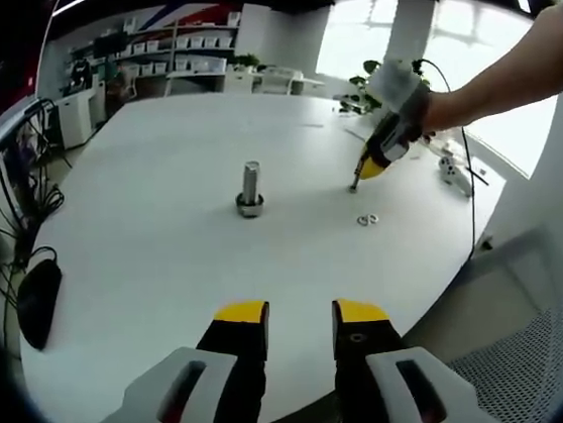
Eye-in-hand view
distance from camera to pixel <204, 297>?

Close to 18.0 centimetres.

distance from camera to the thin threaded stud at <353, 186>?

Close to 35.8 centimetres.

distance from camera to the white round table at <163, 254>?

Close to 20.7 centimetres.

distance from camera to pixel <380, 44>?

Close to 225.9 centimetres.

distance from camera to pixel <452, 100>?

Close to 18.6 centimetres.

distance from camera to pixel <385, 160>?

Close to 28.3 centimetres.

